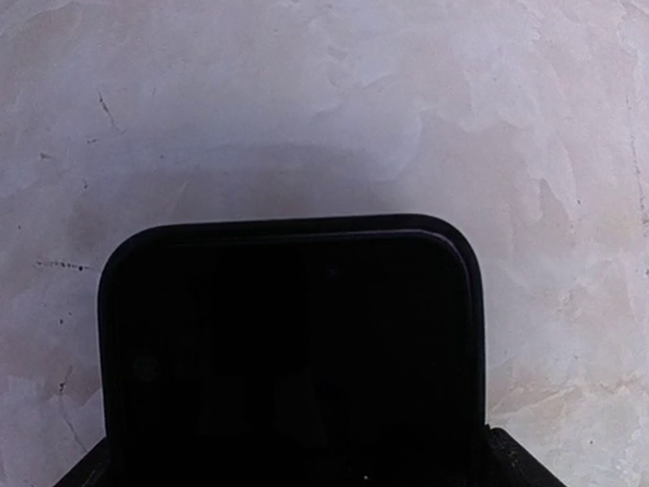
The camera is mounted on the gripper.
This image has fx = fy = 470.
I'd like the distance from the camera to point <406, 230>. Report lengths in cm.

9.1

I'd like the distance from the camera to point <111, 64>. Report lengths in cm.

11.2

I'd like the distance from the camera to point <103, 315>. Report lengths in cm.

8.4

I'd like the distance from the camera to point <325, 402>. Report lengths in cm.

8.4

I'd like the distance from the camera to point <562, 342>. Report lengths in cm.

11.1

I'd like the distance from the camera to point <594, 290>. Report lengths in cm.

11.4

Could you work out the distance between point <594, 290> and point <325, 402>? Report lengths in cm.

8.1

